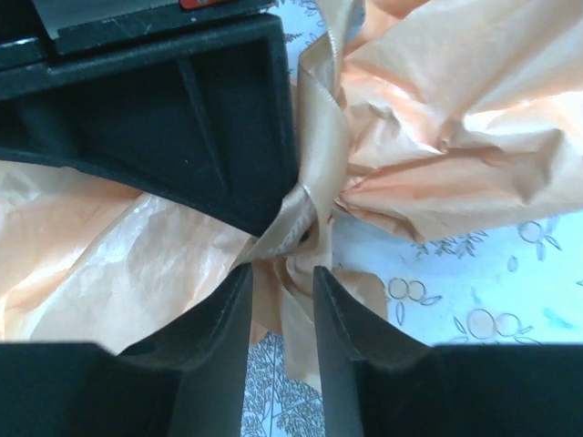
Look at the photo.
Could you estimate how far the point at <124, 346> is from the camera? approx. 15.4 cm
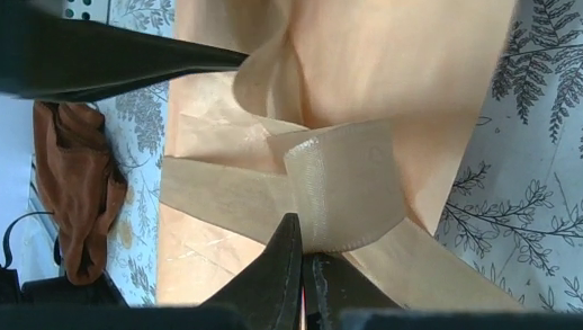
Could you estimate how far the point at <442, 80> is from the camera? approx. 16.1 cm
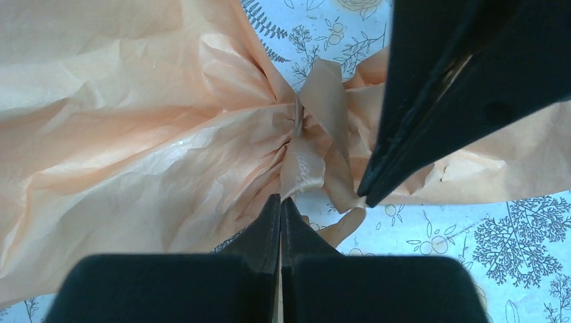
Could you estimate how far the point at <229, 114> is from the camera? approx. 16.4 cm
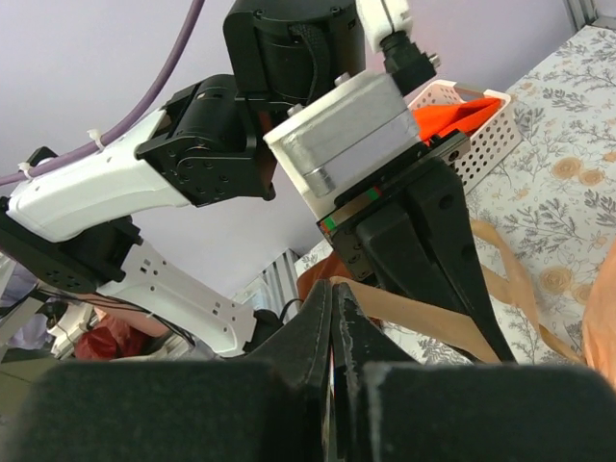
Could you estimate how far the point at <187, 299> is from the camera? approx. 50.3 cm
